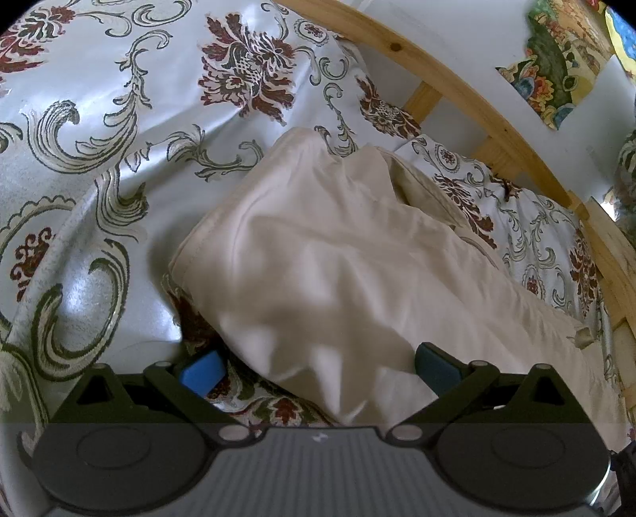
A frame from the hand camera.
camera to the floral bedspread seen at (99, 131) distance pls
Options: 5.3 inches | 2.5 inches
5.3 inches

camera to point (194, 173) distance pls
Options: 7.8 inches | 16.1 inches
7.8 inches

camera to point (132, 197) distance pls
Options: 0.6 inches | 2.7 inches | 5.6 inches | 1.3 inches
5.6 inches

